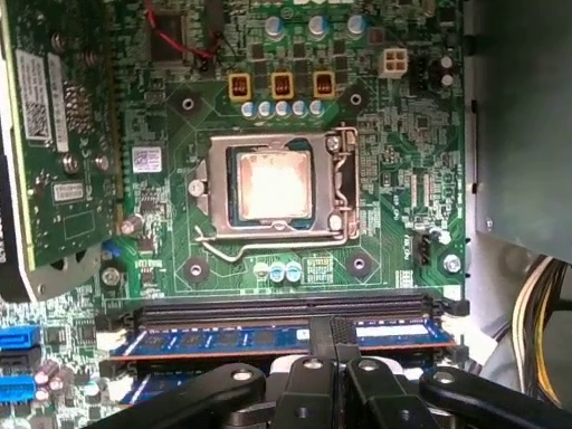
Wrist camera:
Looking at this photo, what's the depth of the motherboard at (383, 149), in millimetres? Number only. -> 199
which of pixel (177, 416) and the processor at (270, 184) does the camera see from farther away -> processor at (270, 184)
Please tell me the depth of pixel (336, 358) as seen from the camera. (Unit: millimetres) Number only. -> 139
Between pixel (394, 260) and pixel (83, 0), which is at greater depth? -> pixel (394, 260)
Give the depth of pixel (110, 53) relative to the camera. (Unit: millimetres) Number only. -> 192
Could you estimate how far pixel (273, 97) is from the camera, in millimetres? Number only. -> 189
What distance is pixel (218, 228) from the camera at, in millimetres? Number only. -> 198
